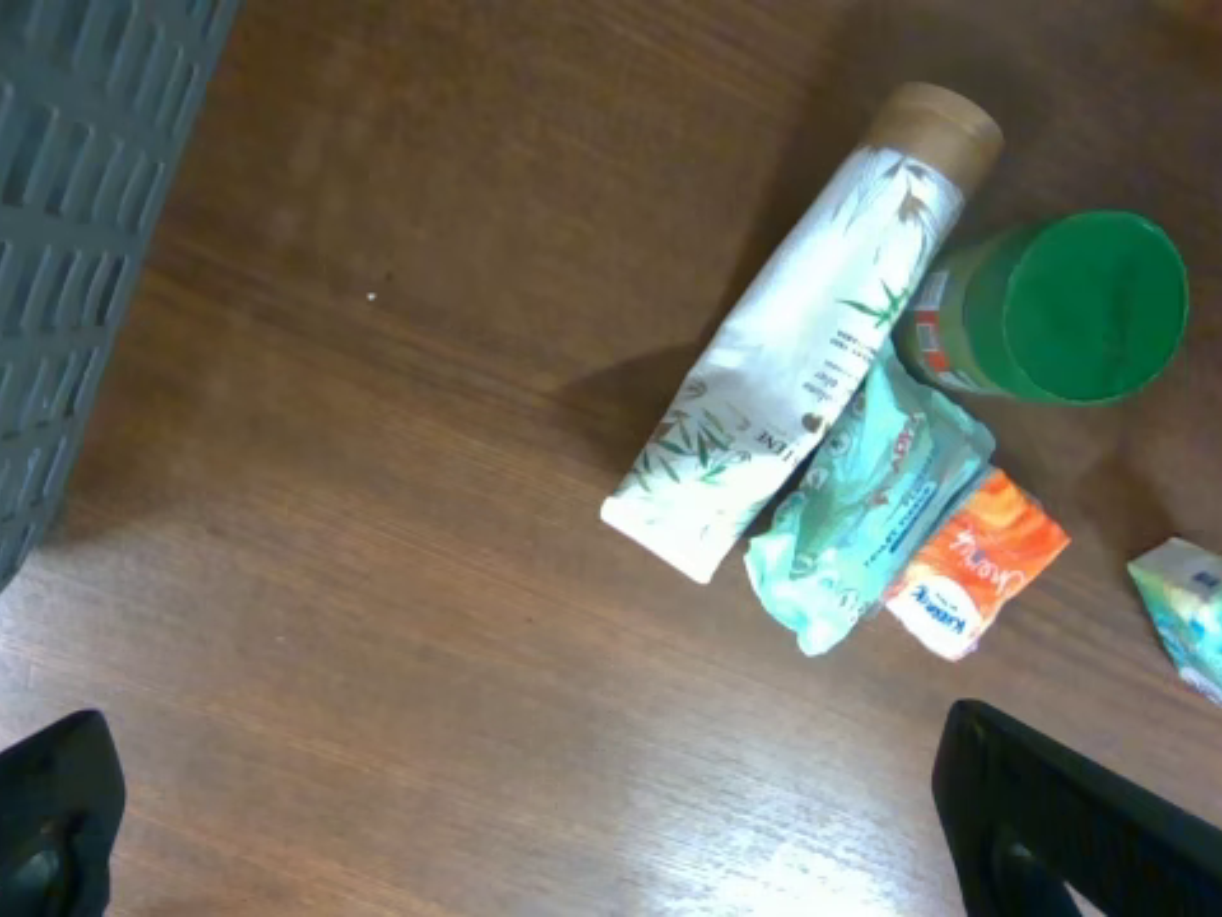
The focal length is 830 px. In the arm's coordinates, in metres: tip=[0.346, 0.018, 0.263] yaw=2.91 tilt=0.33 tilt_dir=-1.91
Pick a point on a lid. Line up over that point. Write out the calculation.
Lid: at (1095, 317)
Going straight down, the gripper lands at: (509, 459)
Gap right in the picture: about 0.199 m
Gap up in the picture: about 0.060 m
Picture right, in the arm's axes = (cos(yaw), sin(yaw)) = (cos(2.91), sin(2.91)) = (-0.973, 0.230)
Picture up, in the arm's axes = (-sin(yaw), cos(yaw)) = (-0.230, -0.973)
Move = gap right * picture right + gap up * picture up = 0.199 * (-0.973, 0.230) + 0.060 * (-0.230, -0.973) = (-0.207, -0.013) m
Goal = tip + move = (0.346, 0.018) + (-0.207, -0.013) = (0.139, 0.005) m
Length of the move = sqrt((-0.207)^2 + (-0.013)^2) = 0.207 m
Lined up before moving (within 0.02 m)? 0.207 >= 0.02, so no
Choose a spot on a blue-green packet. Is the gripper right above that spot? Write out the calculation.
Blue-green packet: at (1207, 597)
Going straight down, the gripper lands at: (509, 459)
Gap right in the picture: about 0.287 m
Gap up in the picture: about -0.049 m
Picture right, in the arm's axes = (cos(yaw), sin(yaw)) = (cos(2.91), sin(2.91)) = (-0.973, 0.230)
Picture up, in the arm's axes = (-sin(yaw), cos(yaw)) = (-0.230, -0.973)
Move = gap right * picture right + gap up * picture up = 0.287 * (-0.973, 0.230) + (-0.049) * (-0.230, -0.973) = (-0.268, 0.114) m
Goal = tip + move = (0.346, 0.018) + (-0.268, 0.114) = (0.078, 0.132) m
Length of the move = sqrt((-0.268)^2 + 0.114^2) = 0.291 m
Lined up (within 0.02 m)? 0.291 >= 0.02, so no
